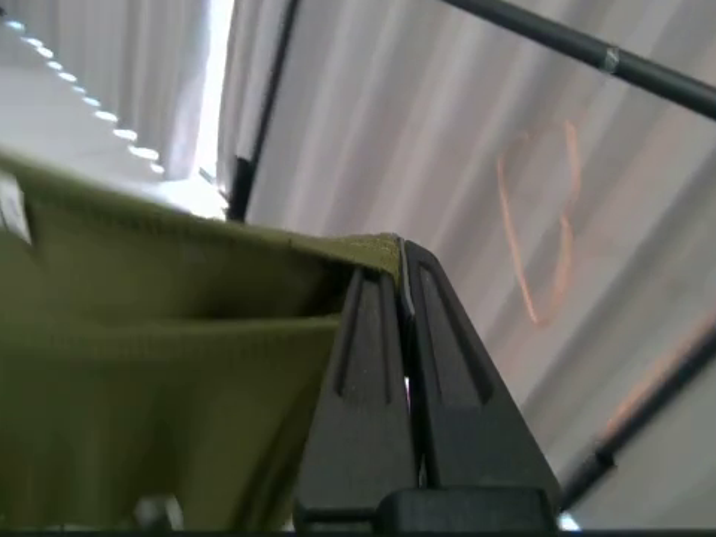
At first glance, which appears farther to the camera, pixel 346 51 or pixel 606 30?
pixel 346 51

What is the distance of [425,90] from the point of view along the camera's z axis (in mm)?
1328

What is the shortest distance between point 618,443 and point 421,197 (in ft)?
3.17

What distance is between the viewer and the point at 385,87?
1406 millimetres

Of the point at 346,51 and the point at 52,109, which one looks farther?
the point at 52,109

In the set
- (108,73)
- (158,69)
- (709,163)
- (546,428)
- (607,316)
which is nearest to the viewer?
(709,163)

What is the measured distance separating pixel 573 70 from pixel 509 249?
17.55 inches

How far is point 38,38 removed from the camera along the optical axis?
272.4cm

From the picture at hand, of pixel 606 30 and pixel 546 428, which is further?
pixel 546 428

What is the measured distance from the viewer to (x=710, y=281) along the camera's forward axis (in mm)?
969

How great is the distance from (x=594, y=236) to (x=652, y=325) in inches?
9.10

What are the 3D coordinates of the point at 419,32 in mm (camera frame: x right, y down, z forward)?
(168, -639, 1300)

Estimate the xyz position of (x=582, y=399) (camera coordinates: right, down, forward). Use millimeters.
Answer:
(558, 324, 1196)

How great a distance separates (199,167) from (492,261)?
4.864ft

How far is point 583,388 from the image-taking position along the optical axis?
3.895 feet

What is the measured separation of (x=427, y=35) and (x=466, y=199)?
17.76 inches

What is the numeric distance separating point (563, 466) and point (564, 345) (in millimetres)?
328

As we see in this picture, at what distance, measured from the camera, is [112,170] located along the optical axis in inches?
82.44

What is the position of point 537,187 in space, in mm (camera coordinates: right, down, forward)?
(441, -199, 1184)

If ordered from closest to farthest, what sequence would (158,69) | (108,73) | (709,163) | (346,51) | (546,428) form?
(709,163), (546,428), (346,51), (158,69), (108,73)

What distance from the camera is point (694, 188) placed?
95.6cm

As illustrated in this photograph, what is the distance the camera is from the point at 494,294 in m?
1.32

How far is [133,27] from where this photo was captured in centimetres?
208.6
